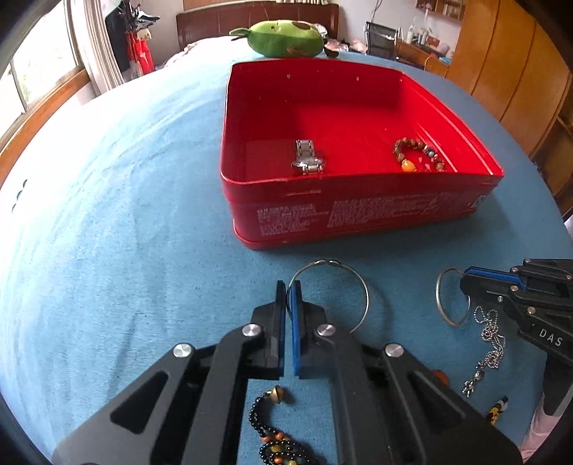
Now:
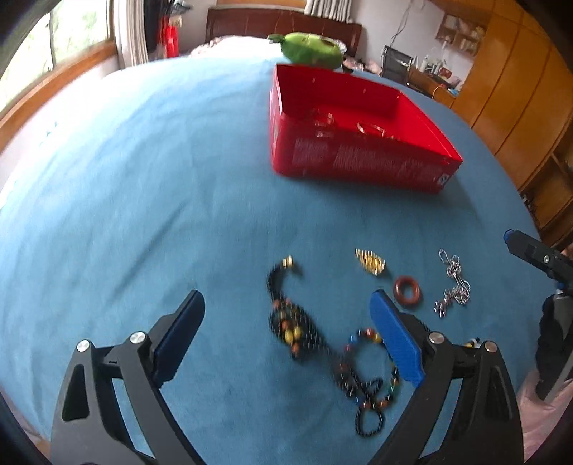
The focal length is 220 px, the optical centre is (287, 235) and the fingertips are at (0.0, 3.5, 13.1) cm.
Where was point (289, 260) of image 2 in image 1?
[275, 389]
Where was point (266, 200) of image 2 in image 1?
[233, 302]
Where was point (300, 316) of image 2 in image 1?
[296, 447]
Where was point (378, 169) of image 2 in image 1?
[396, 214]
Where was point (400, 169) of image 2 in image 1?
[427, 207]
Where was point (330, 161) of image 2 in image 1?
[322, 223]
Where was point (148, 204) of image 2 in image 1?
[101, 314]
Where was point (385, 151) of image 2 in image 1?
[406, 192]
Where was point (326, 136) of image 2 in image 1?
[308, 193]
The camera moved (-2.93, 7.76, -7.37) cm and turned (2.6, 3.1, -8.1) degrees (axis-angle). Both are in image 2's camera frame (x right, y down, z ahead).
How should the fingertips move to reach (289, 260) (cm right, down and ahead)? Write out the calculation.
In image 1: (275, 389)
Lens distortion: too large to triangulate
Depth ≈ 17.9 cm
Right of the camera = (x - centre x) · depth / focal length = (289 - 287) · 17.9 / 220 = 0.2 cm
Down from the camera = (y - centre y) · depth / focal length = (260 - 235) · 17.9 / 220 = 2.0 cm
From the fingertips = (right, down, depth) - fingertips = (0.2, 2.0, 17.9) - (0.0, 3.5, 13.1) = (0.2, -1.5, 4.8) cm
Is that point where the fingertips would close? no
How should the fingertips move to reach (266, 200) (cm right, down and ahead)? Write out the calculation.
In image 1: (233, 302)
Lens distortion: small
Corrected for the turn = (233, 302) rotated by (-2.6, -3.1, 8.1) degrees = (209, 305)
Disparity in y = 305 - 200 = 105 px
Pixels from centre = 305 - 235 = 70 px
Depth = (focal length · move down - pixels from centre · move ahead) / disparity = (220 · 7.76 - 70 · (-7.37)) / 105 = (1707.2 - (-515.9)) / 105 = 2223.1 / 105 = 21.2 cm
Right of the camera = (x - centre x) · depth / focal length = (266 - 287) · 21.2 / 220 = -2.0 cm
Down from the camera = (y - centre y) · depth / focal length = (200 - 235) · 21.2 / 220 = -3.4 cm
From the fingertips = (right, down, depth) - fingertips = (-2.0, -3.4, 21.2) - (0.0, 3.5, 13.1) = (-2.0, -6.9, 8.1) cm
Is that point where the fingertips would close? no
